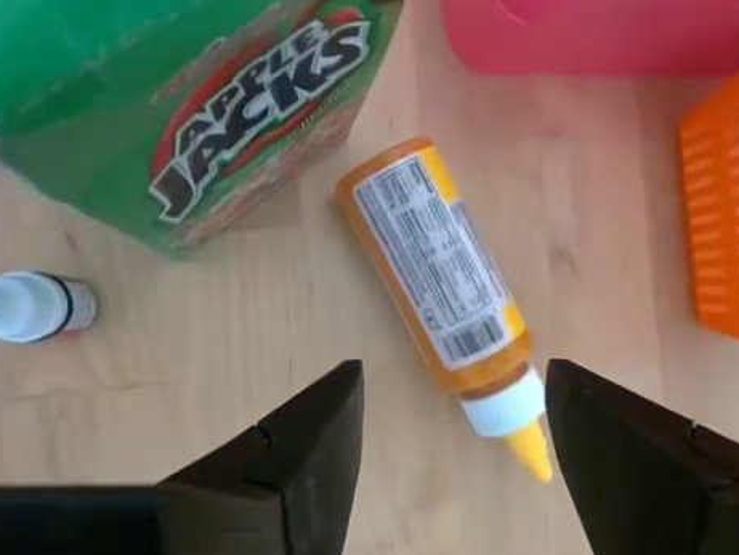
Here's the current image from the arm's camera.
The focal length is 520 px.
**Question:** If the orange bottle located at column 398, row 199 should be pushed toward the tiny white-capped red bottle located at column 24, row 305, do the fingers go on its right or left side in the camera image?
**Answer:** Right

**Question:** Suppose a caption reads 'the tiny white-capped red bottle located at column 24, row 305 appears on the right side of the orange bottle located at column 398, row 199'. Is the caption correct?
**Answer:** No

